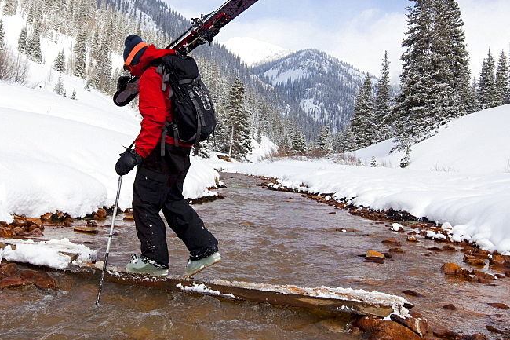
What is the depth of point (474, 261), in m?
5.94
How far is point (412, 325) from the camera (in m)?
3.23
